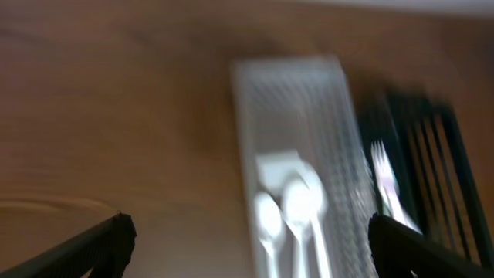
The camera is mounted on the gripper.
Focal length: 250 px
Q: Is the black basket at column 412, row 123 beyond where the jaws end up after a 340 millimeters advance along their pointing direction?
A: No
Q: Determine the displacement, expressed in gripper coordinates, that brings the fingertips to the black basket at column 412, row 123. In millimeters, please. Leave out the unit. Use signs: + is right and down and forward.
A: [224, 58, 244]
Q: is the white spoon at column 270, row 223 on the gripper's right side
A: Yes
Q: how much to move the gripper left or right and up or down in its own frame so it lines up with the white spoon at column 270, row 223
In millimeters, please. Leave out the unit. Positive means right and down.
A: [29, 169]
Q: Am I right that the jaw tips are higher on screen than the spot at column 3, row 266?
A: Yes
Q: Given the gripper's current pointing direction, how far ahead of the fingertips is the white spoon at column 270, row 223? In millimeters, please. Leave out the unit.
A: 173
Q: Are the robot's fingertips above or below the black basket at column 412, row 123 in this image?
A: Below
